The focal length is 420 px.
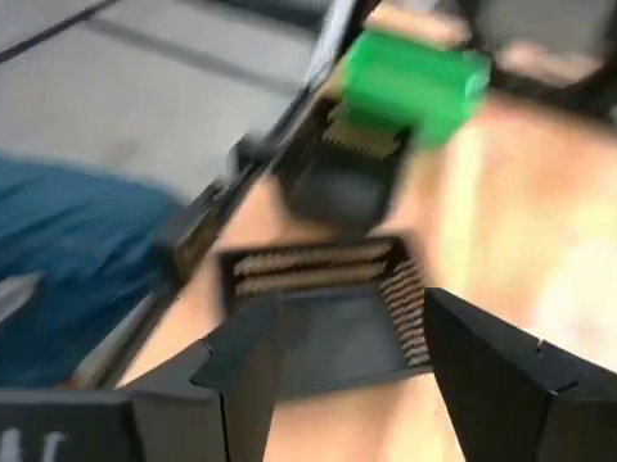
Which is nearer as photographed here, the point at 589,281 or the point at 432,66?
the point at 589,281

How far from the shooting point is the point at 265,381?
8.1 centimetres

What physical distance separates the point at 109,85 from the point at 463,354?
6.758 ft

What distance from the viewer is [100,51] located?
1.966 meters

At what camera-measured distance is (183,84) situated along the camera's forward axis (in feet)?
6.140

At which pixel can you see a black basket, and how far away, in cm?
(324, 308), 33.4 cm

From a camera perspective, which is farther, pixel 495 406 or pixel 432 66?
pixel 432 66

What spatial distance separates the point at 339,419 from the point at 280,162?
21.4 cm

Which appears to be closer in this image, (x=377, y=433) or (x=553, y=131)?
(x=377, y=433)

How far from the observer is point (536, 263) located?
391 mm

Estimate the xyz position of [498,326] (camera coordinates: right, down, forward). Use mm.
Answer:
(37, 19, 80)

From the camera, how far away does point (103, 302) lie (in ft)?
2.192

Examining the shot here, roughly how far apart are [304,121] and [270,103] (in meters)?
1.532

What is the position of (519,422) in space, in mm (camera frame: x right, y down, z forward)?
(33, 30, 65)

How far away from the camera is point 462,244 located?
395 millimetres

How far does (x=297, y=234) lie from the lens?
1.246 feet

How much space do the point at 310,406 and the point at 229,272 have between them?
0.364ft

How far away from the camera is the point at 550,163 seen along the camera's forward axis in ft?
1.609
